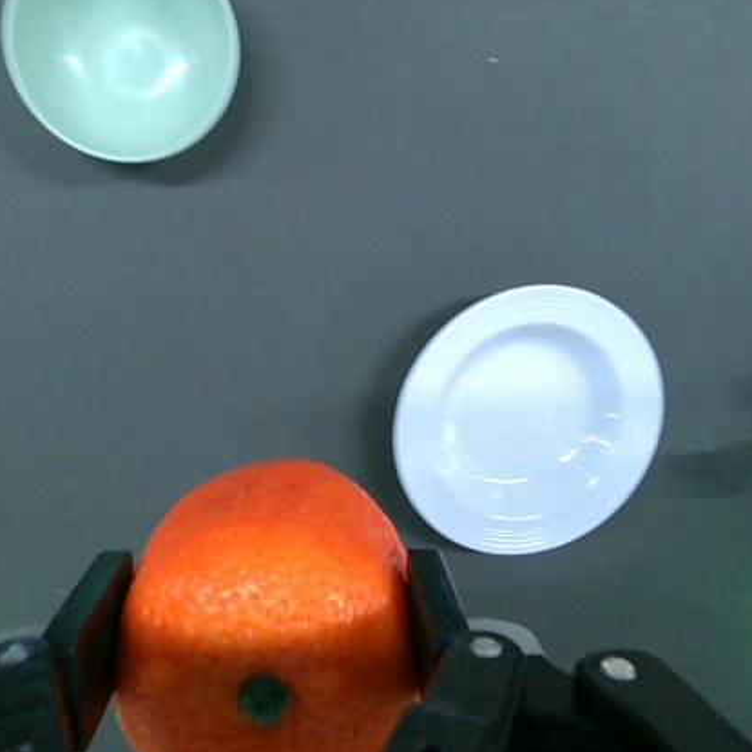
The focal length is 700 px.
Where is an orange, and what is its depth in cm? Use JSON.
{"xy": [263, 660], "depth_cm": 13.0}
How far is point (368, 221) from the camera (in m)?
0.521
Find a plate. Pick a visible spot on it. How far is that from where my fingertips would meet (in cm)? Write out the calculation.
Where the fingertips would meet: at (271, 612), depth ≈ 16.4 cm
Plate: at (530, 412), depth ≈ 57.2 cm
Ahead = object depth - fingertip depth = 57.2 - 16.4 = 40.8 cm
Right of the fingertips ≈ 18.5 cm
Down from the fingertips ≈ -0.9 cm
Total distance = √(ahead² + right² + down²) = √(40.8² + 18.5² + (-0.9)²) = 44.8 cm
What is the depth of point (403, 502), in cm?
57.9
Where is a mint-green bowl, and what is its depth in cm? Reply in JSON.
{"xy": [118, 31], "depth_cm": 45.7}
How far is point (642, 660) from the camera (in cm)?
10.6
